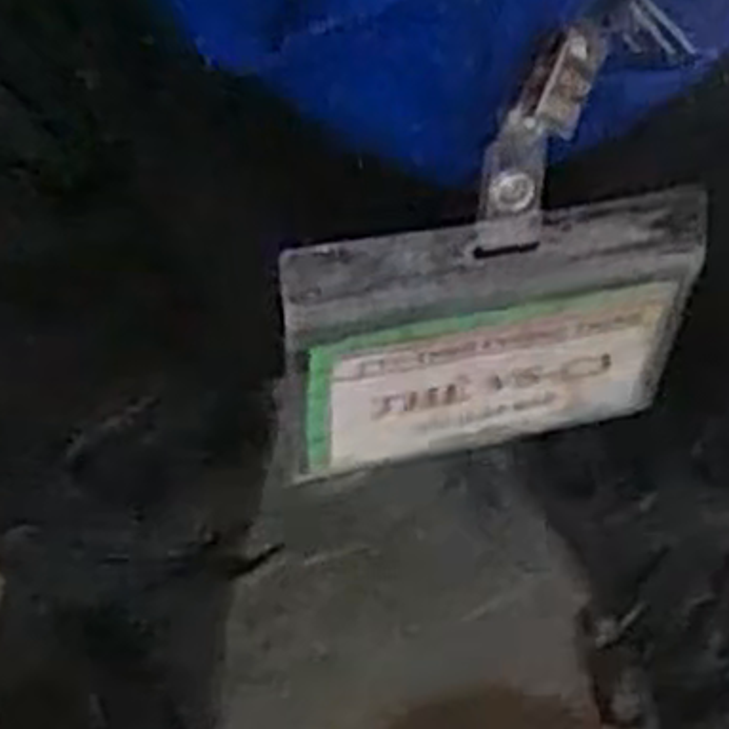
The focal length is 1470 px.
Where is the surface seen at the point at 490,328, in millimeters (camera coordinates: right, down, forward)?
(30, -9, 348)

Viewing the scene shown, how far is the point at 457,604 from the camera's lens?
60.9cm

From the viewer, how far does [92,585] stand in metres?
0.51

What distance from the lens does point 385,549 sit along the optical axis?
0.62 metres

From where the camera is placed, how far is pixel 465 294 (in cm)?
33.7

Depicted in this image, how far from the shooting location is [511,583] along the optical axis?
0.61 m

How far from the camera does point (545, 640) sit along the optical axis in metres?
0.59

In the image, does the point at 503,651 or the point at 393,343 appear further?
the point at 503,651

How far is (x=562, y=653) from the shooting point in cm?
59.1

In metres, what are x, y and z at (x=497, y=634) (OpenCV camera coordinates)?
(0.055, 0.111, 0.600)

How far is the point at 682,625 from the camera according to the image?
53.0cm

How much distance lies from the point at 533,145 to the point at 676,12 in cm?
4.7

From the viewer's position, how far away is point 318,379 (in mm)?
344

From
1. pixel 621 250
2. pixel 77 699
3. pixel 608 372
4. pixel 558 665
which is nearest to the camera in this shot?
pixel 621 250

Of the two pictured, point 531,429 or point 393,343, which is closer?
point 393,343

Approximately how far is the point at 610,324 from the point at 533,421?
0.133 ft

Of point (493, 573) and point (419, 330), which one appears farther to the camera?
point (493, 573)

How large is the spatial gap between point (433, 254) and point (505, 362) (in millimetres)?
45

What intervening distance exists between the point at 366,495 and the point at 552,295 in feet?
0.98

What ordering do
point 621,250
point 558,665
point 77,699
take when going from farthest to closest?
point 558,665
point 77,699
point 621,250

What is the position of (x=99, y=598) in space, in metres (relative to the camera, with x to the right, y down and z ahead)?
(-0.091, 0.081, 0.513)

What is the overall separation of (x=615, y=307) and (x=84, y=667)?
24.8 centimetres

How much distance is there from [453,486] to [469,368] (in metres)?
0.28
